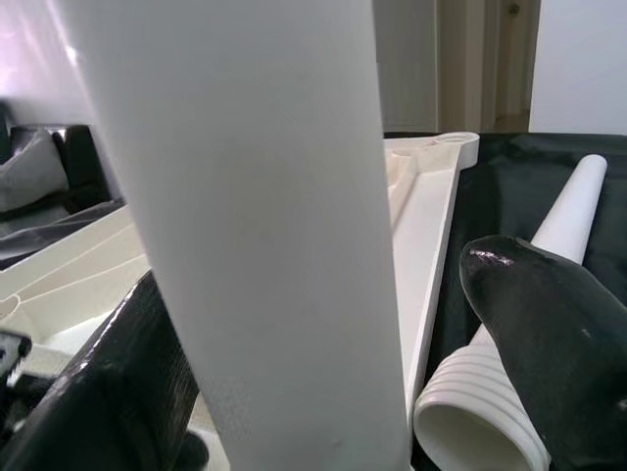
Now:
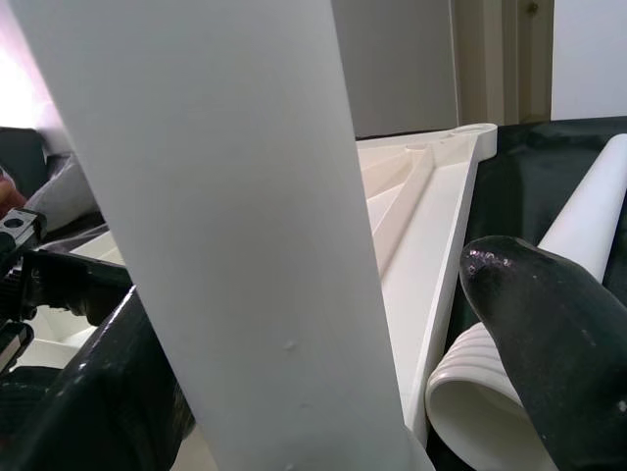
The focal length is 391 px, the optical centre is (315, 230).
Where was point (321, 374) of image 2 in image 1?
out of view
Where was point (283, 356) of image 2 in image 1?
out of view
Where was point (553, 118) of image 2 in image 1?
[531, 129]
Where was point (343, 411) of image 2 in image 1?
out of view
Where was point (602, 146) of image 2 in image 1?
[575, 164]
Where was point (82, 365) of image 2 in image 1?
on the gripper
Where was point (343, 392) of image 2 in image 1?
out of view
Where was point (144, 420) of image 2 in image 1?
on the gripper
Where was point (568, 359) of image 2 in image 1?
on the gripper
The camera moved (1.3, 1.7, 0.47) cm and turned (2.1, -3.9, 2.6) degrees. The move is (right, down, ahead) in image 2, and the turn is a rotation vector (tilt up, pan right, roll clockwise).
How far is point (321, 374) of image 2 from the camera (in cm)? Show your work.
Match in image 1: out of view, so can't triangulate
Estimated depth ~ 6.0 cm
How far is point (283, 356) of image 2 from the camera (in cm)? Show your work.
Match in image 1: out of view, so can't triangulate
Estimated depth ~ 5.8 cm
